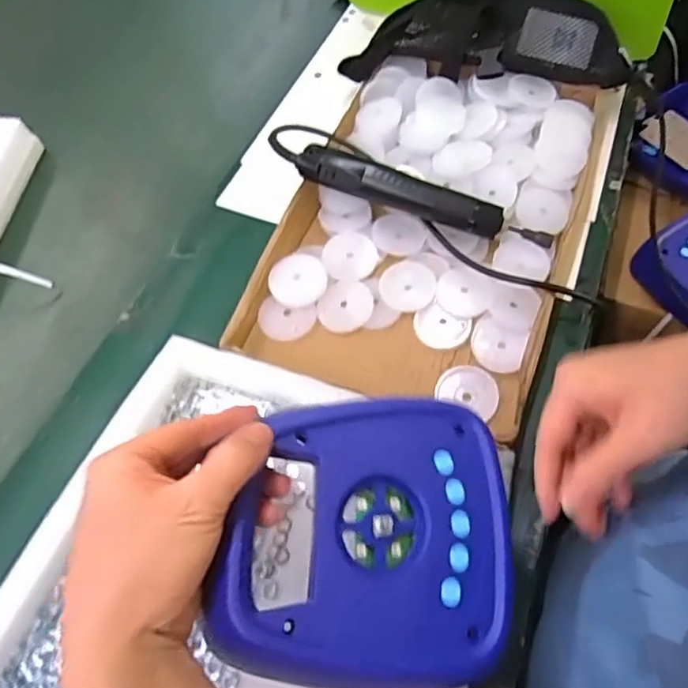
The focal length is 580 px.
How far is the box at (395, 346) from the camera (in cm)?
57.3
